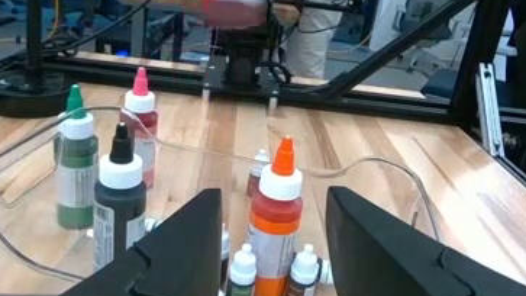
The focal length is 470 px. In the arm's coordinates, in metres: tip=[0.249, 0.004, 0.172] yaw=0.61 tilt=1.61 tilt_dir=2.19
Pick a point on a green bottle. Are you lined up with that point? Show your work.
Green bottle: at (76, 141)
Spot straight below the gripper: below the image
Offset right in the image ≈ -0.128 m
Offset up in the image ≈ 0.246 m
Image right, in the arm's axes = (cos(yaw), sin(yaw)) = (cos(0.61), sin(0.61)) = (0.820, 0.573)
Image up, in the arm's axes = (-sin(yaw), cos(yaw)) = (-0.573, 0.820)
Move = offset right × image right + offset up × image up = -0.128 × (0.820, 0.573) + 0.246 × (-0.573, 0.820) = (-0.246, 0.128) m
New position = tip + move = (0.249, 0.004) + (-0.246, 0.128) = (0.003, 0.132) m
Length of the move = √((-0.246)² + 0.128²) = 0.277 m
Lined up (within 0.02 m)? 0.277 ≥ 0.02, so no
